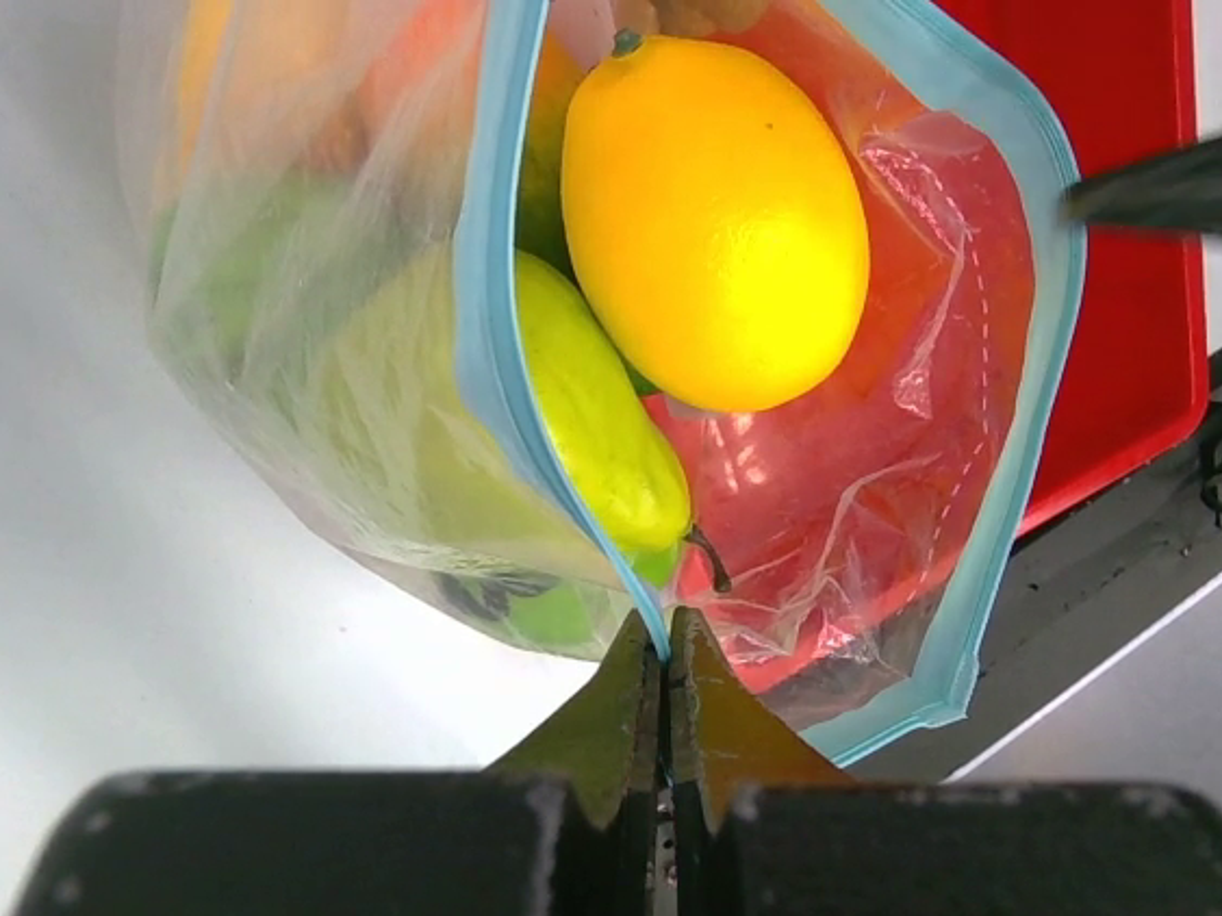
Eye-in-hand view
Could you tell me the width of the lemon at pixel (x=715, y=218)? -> approx. 0.061 m
